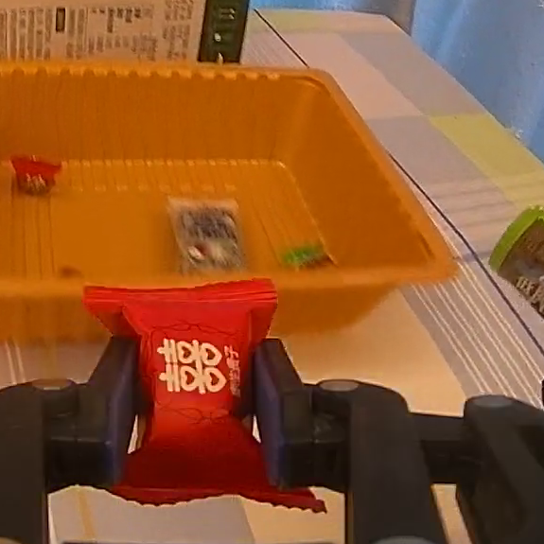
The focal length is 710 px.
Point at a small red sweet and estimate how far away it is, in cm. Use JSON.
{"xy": [35, 174], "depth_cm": 42.5}
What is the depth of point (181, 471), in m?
0.125
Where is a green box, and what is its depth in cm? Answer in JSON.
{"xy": [104, 9], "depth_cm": 45.9}
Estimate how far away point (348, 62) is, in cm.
67.0
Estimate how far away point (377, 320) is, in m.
0.401
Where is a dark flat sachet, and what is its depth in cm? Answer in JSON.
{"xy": [207, 233], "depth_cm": 40.1}
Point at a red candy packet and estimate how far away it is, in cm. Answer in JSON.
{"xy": [194, 389], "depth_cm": 13.2}
